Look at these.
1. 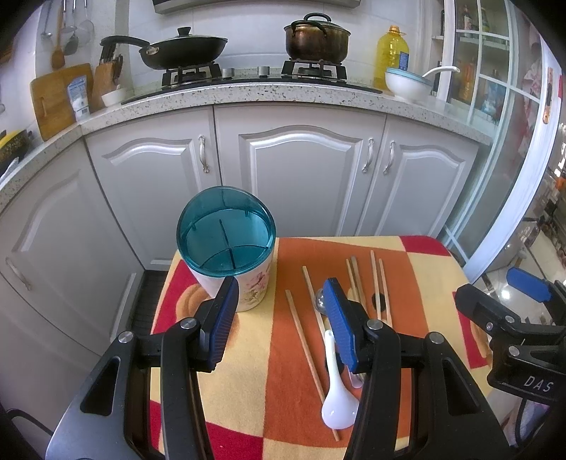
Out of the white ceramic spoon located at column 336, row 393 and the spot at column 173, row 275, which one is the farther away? The spot at column 173, row 275.
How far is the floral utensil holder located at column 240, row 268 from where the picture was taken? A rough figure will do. 22 centimeters.
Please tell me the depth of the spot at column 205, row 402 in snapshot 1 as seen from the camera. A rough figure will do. 20 centimeters.
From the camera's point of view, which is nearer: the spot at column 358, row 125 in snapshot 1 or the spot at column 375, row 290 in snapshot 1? The spot at column 375, row 290 in snapshot 1.
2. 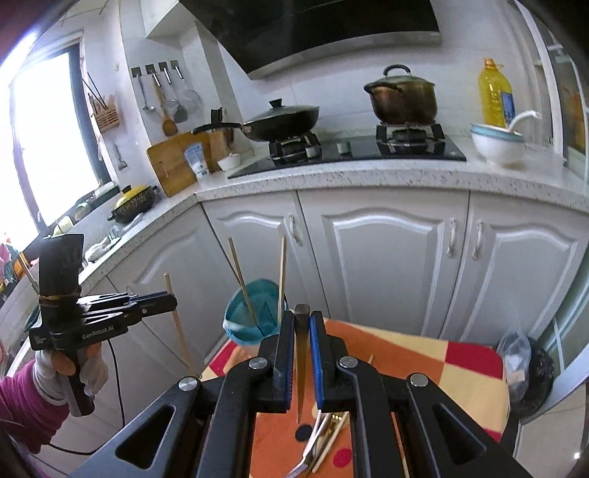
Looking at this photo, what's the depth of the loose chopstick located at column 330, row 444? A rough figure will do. 26 centimeters.
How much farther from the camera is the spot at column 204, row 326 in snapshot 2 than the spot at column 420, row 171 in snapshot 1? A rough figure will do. 33 centimeters.
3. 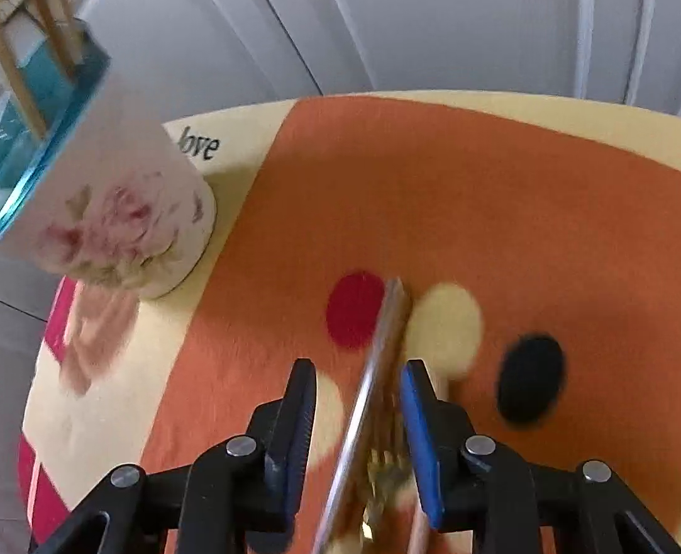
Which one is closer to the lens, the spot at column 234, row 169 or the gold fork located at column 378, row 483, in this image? The gold fork located at column 378, row 483.
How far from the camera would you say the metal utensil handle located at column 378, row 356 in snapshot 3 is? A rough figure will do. 15 centimeters.
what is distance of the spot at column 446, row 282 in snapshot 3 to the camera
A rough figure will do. 16 centimeters.
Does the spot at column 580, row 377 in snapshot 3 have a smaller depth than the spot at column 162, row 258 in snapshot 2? Yes.
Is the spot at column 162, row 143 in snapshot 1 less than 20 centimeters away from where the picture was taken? No.
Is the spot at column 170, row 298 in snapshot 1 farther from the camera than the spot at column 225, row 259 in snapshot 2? No.
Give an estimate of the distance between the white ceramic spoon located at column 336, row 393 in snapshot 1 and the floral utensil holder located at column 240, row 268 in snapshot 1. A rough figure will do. 20 centimeters.
